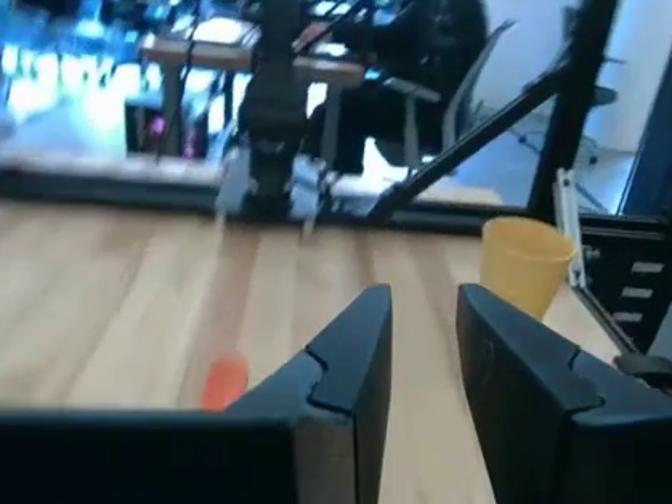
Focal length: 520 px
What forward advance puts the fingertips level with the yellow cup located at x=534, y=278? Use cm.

Something like 29.6 centimetres.

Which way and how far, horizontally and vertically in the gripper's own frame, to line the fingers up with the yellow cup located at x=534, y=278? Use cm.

Move 11.8 centimetres to the right and 13.9 centimetres down.

